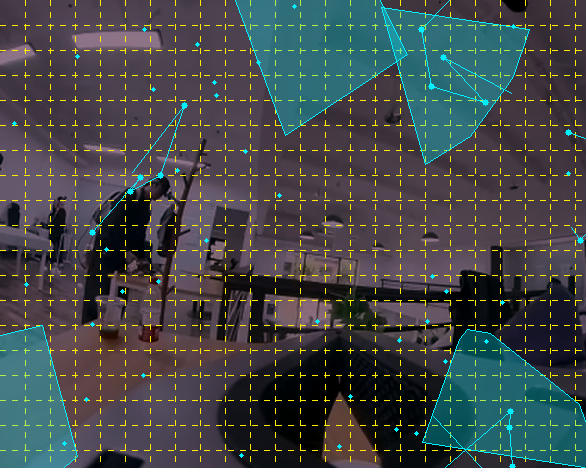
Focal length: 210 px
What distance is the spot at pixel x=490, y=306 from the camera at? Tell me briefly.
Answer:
0.90 metres from the camera.
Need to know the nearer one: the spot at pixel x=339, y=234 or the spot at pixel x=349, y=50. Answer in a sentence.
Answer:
That would be the spot at pixel x=349, y=50.
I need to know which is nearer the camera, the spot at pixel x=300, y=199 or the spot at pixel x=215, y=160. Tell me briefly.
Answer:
the spot at pixel x=215, y=160
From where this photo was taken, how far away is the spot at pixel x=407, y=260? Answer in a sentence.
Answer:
It's roughly 6.02 metres from the lens.
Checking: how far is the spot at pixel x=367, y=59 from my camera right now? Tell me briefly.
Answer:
Approximately 1.98 metres.
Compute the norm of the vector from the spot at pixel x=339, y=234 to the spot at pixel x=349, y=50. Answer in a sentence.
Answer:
The distance is about 5.06 metres.
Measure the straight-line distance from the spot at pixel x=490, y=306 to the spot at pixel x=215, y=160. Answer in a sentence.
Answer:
I'd say 5.96 metres.
